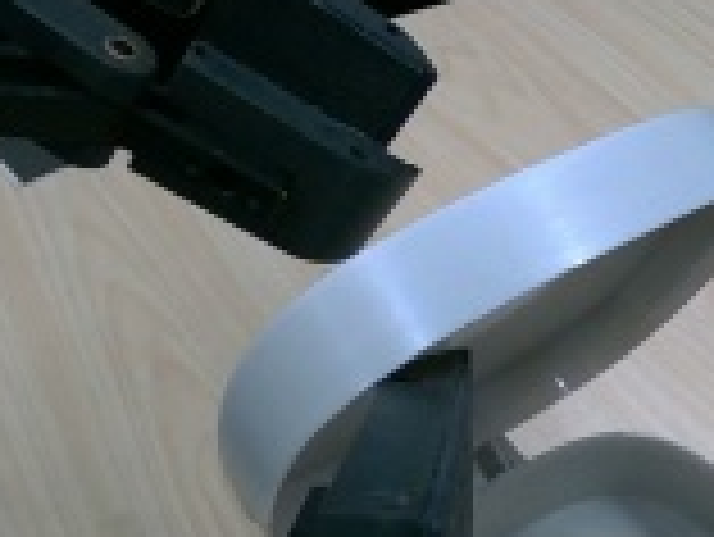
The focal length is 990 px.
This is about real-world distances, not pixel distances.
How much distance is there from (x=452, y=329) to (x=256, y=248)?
27.7cm

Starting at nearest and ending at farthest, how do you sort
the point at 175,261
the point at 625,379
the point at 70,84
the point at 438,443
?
the point at 438,443
the point at 70,84
the point at 625,379
the point at 175,261

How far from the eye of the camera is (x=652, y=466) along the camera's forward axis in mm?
167

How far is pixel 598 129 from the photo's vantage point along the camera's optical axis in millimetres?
410

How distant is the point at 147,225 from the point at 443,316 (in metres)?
0.300

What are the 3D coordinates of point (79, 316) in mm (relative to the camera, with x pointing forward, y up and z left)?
(355, -17, 91)

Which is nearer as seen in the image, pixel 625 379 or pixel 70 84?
pixel 70 84

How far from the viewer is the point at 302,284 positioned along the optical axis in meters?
0.357

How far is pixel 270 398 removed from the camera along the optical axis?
0.112 m

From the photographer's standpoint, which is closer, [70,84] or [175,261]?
[70,84]

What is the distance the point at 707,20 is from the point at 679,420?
255 millimetres

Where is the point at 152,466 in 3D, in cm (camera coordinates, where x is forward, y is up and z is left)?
(30.3, -5.9, 5.9)

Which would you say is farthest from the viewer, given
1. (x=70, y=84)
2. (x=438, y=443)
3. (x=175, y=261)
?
(x=175, y=261)

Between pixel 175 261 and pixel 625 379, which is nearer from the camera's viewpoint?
pixel 625 379

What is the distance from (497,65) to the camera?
17.84 inches

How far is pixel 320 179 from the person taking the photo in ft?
0.521

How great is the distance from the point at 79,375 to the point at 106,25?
20.2 cm

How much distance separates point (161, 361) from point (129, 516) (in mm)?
60

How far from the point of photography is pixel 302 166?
0.518ft

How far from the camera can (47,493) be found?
0.985ft

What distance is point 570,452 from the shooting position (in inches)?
6.61

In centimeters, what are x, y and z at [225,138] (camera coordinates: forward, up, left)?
(15.7, 1.9, 1.9)

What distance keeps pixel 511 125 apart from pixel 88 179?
0.168 m
